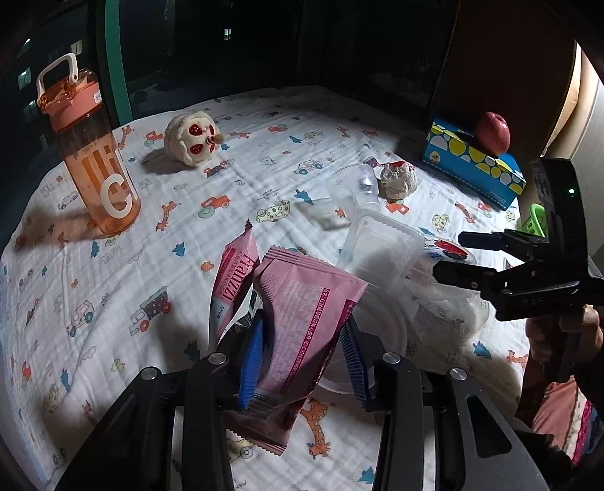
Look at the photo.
pixel x=295, y=397 depth from viewpoint (cm): 10.0
farther of pixel x=349, y=419 and pixel x=356, y=87: pixel x=356, y=87
pixel x=177, y=329 distance from lens (cm): 17.9
Euclidean distance pixel x=356, y=87 to pixel x=177, y=329 (cm): 82.2
measured depth of pixel x=318, y=416 (cm): 14.9
